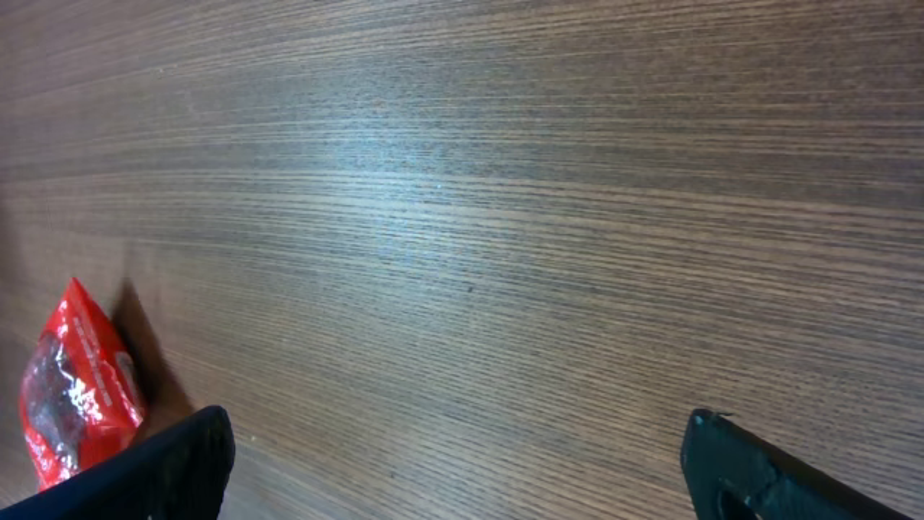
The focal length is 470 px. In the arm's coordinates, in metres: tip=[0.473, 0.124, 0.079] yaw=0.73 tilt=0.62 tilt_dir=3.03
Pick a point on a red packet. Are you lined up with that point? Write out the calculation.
Red packet: at (81, 406)
Where the gripper would land if lowered straight down: (560, 356)
Error right in the image ≈ -0.266 m
Error up in the image ≈ -0.047 m
Image right, in the arm's axes = (cos(yaw), sin(yaw)) = (cos(0.73), sin(0.73)) = (0.745, 0.667)
Image up, in the arm's axes = (-sin(yaw), cos(yaw)) = (-0.667, 0.745)
Move = error right × image right + error up × image up = -0.266 × (0.745, 0.667) + (-0.047) × (-0.667, 0.745) = (-0.167, -0.212) m
Target = tip + move = (0.473, 0.124) + (-0.167, -0.212) = (0.306, -0.088) m
Length of the move = √((-0.167)² + (-0.212)²) = 0.270 m
Lined up (within 0.02 m)? 0.270 ≥ 0.02, so no
